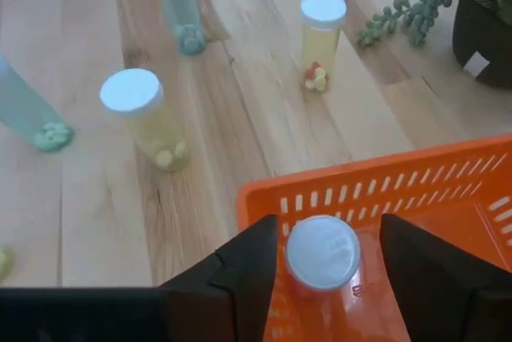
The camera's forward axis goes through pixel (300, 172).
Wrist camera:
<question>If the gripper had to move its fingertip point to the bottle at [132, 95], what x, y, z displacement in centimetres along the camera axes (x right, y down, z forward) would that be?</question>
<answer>(-8.8, -5.4, 3.1)</answer>
